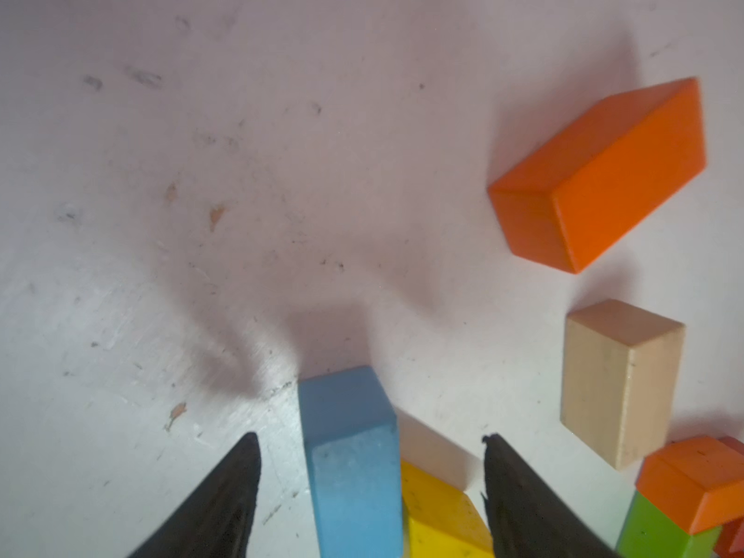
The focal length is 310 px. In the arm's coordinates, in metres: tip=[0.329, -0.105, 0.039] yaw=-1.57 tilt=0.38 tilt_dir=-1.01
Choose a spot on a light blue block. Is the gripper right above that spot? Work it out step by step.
Light blue block: at (348, 419)
Where the gripper would land: (368, 450)
Error right in the picture ≈ -0.005 m
Error up in the picture ≈ 0.009 m
Picture right, in the arm's axes = (cos(yaw), sin(yaw)) = (cos(-1.57), sin(-1.57)) = (0.001, -1.000)
Picture up, in the arm's axes = (-sin(yaw), cos(yaw)) = (1.000, 0.001)
Move = error right × picture right + error up × picture up = -0.005 × (0.001, -1.000) + 0.009 × (1.000, 0.001) = (0.009, 0.005) m
Goal = tip + move = (0.329, -0.105) + (0.009, 0.005) = (0.338, -0.100) m
Length of the move = √(0.009² + 0.005²) = 0.010 m
Lined up (within 0.02 m)? 0.010 < 0.02, so yes
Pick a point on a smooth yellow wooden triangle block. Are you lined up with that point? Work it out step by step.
Smooth yellow wooden triangle block: at (448, 531)
Where the gripper would land: (368, 450)
Error right in the picture ≈ 0.031 m
Error up in the picture ≈ -0.044 m
Picture right, in the arm's axes = (cos(yaw), sin(yaw)) = (cos(-1.57), sin(-1.57)) = (0.001, -1.000)
Picture up, in the arm's axes = (-sin(yaw), cos(yaw)) = (1.000, 0.001)
Move = error right × picture right + error up × picture up = 0.031 × (0.001, -1.000) + (-0.044) × (1.000, 0.001) = (-0.044, -0.031) m
Goal = tip + move = (0.329, -0.105) + (-0.044, -0.031) = (0.285, -0.136) m
Length of the move = √((-0.044)² + (-0.031)²) = 0.054 m
Lined up (within 0.02 m)? 0.054 ≥ 0.02, so no
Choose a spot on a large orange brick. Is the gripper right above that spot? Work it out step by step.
Large orange brick: at (572, 198)
Where the gripper would land: (368, 450)
Error right in the picture ≈ 0.062 m
Error up in the picture ≈ 0.069 m
Picture right, in the arm's axes = (cos(yaw), sin(yaw)) = (cos(-1.57), sin(-1.57)) = (0.001, -1.000)
Picture up, in the arm's axes = (-sin(yaw), cos(yaw)) = (1.000, 0.001)
Move = error right × picture right + error up × picture up = 0.062 × (0.001, -1.000) + 0.069 × (1.000, 0.001) = (0.069, -0.062) m
Goal = tip + move = (0.329, -0.105) + (0.069, -0.062) = (0.398, -0.167) m
Length of the move = √(0.069² + (-0.062)²) = 0.093 m
Lined up (within 0.02 m)? 0.093 ≥ 0.02, so no
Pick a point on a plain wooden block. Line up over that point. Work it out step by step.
Plain wooden block: at (621, 342)
Where the gripper would land: (368, 450)
Error right in the picture ≈ 0.106 m
Error up in the picture ≈ 0.016 m
Picture right, in the arm's axes = (cos(yaw), sin(yaw)) = (cos(-1.57), sin(-1.57)) = (0.001, -1.000)
Picture up, in the arm's axes = (-sin(yaw), cos(yaw)) = (1.000, 0.001)
Move = error right × picture right + error up × picture up = 0.106 × (0.001, -1.000) + 0.016 × (1.000, 0.001) = (0.016, -0.106) m
Goal = tip + move = (0.329, -0.105) + (0.016, -0.106) = (0.345, -0.211) m
Length of the move = √(0.016² + (-0.106)²) = 0.107 m
Lined up to begin with (within 0.02 m)? 0.107 ≥ 0.02, so no
